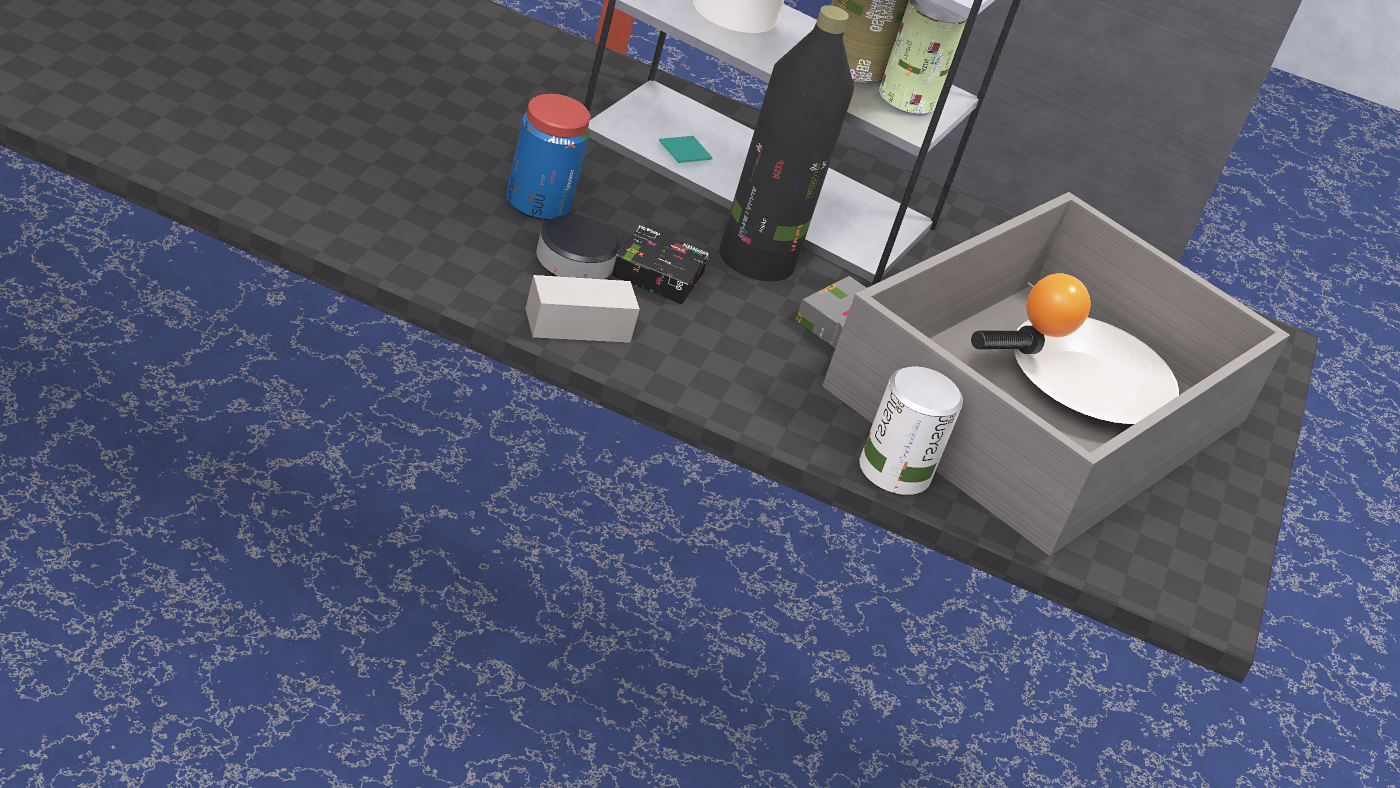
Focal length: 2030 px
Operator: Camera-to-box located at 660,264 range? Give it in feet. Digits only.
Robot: 7.1
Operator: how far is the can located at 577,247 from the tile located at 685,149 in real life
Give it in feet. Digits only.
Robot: 1.0
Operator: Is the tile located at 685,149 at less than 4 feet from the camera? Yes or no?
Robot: no
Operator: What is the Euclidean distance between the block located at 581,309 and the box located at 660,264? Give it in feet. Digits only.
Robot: 0.5
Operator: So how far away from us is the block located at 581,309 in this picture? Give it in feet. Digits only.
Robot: 6.7
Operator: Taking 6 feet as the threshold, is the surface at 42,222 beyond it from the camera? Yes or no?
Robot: yes
